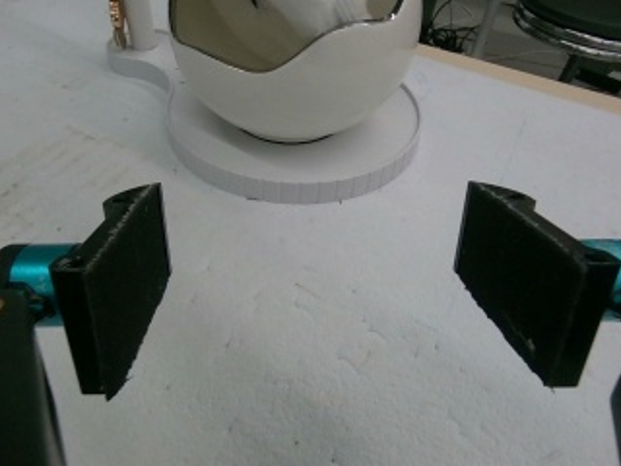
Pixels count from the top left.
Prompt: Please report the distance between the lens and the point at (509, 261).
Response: 9.6 centimetres

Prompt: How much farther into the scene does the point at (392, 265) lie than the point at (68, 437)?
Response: 6.7 centimetres

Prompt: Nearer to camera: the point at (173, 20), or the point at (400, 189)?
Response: the point at (173, 20)

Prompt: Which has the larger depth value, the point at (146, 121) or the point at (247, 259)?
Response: the point at (146, 121)

